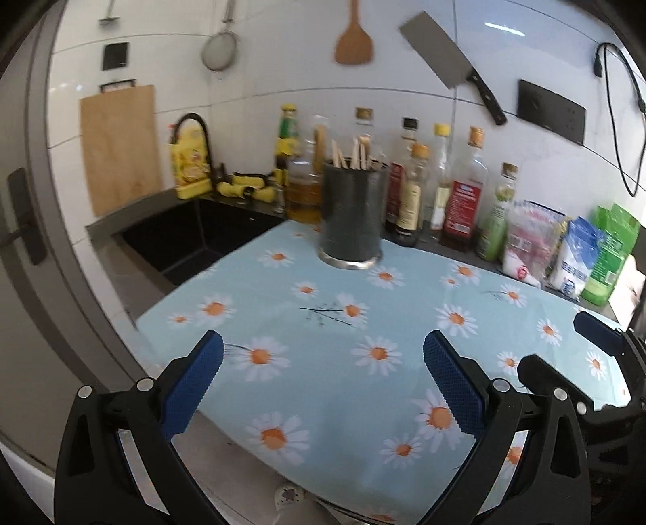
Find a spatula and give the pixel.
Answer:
(354, 45)

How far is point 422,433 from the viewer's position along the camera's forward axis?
17.9 centimetres

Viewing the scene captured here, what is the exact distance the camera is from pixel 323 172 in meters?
0.36

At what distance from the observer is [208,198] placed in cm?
72.1

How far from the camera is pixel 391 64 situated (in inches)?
15.77

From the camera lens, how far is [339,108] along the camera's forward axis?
0.52 m

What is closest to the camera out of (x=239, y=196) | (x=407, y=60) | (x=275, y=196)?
(x=407, y=60)

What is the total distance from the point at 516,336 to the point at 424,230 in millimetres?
284

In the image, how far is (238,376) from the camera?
0.764 ft

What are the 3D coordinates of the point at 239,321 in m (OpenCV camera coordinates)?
(-0.106, 0.076, 0.301)

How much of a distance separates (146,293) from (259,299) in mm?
201

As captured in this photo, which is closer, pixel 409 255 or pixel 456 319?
pixel 456 319

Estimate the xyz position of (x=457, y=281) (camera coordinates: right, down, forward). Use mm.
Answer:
(232, 32, 382)

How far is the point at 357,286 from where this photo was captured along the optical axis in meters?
0.37

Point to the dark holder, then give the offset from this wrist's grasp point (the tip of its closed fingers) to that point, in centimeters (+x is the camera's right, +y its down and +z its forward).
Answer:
(350, 214), offset (4.2, -10.6, 23.4)

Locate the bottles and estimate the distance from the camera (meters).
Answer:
(460, 194), 0.419 meters

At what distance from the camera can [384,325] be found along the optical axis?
30.2 cm

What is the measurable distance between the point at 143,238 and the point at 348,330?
0.67 m

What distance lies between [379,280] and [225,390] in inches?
10.67

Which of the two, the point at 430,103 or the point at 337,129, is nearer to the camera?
the point at 430,103
